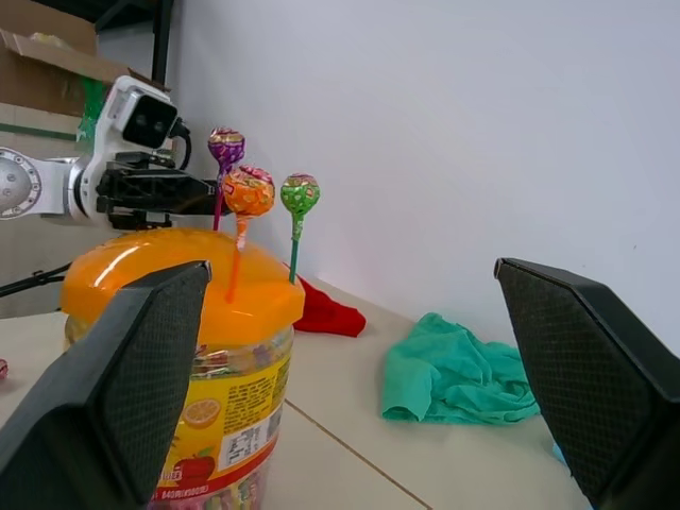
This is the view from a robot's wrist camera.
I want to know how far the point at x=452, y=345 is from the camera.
about 20.9 inches
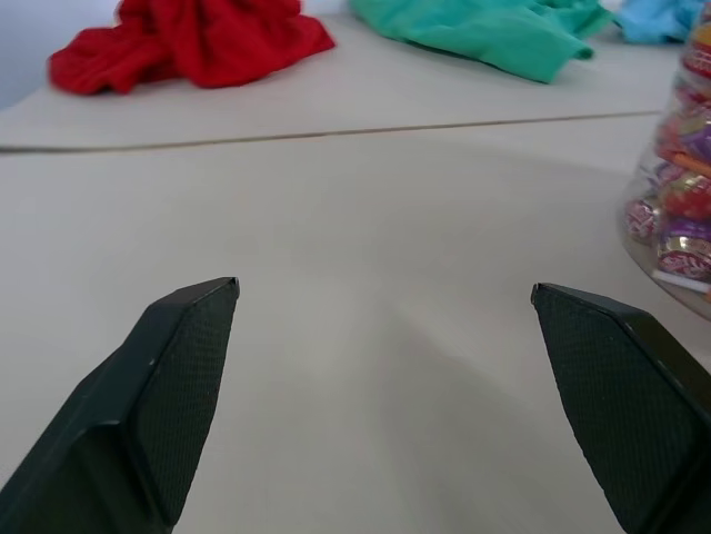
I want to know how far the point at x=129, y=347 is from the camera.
about 2.6 inches
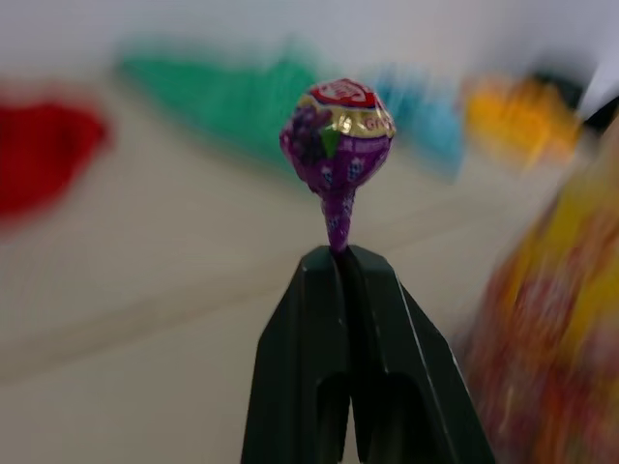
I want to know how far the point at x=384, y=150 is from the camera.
about 3.5 inches
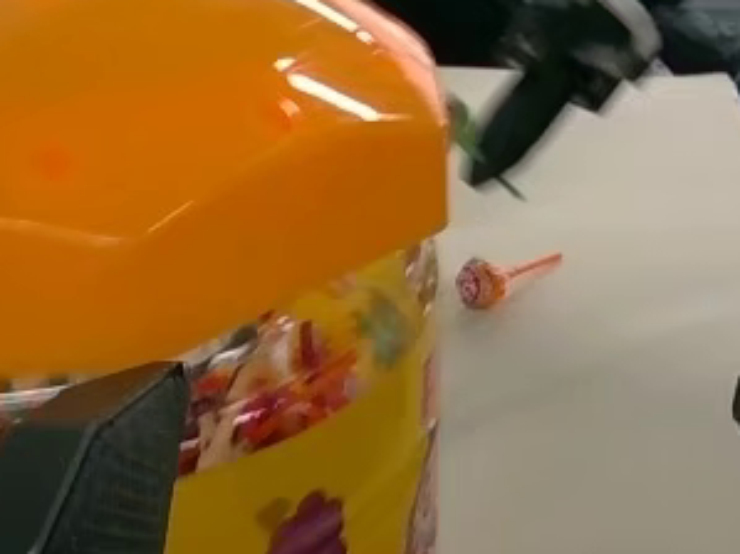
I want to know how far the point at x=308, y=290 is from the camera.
about 5.2 inches
